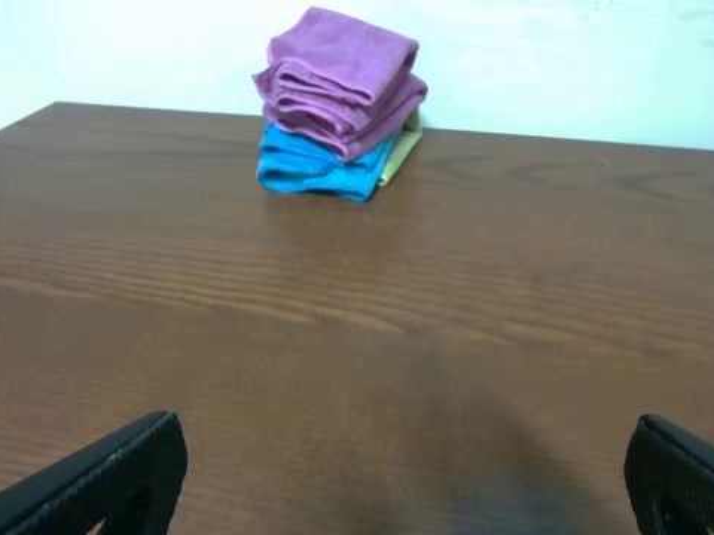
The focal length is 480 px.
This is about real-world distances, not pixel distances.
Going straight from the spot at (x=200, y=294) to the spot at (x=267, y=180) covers 6.0 inches.
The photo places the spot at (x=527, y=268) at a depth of 14.9 inches.
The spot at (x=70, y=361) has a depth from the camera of 12.7 inches.
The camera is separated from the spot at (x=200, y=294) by 14.4 inches.
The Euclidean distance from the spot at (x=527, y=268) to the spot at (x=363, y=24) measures 11.3 inches.
